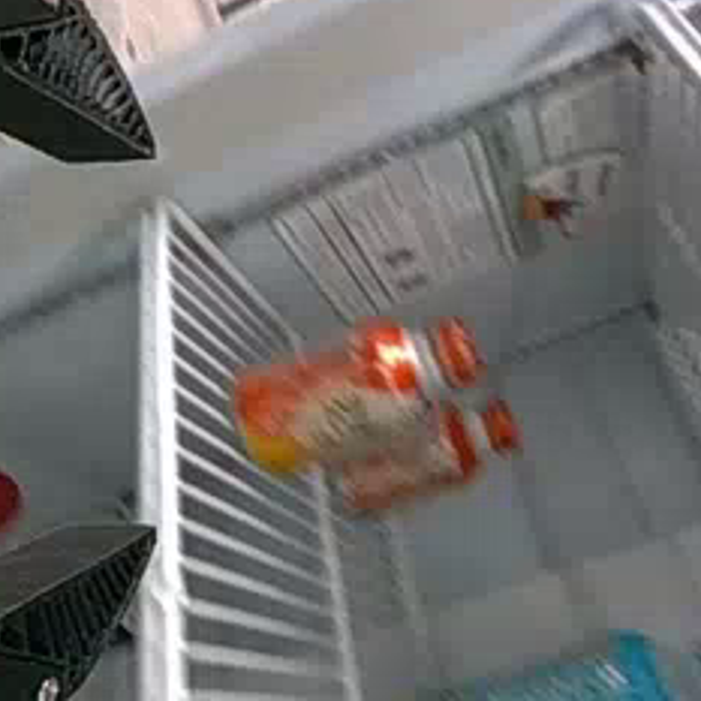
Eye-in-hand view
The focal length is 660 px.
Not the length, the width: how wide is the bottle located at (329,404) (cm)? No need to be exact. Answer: 6 centimeters
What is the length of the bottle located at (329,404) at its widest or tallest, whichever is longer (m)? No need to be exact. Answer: 0.13 meters
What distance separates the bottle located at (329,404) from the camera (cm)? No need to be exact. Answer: 34 centimeters
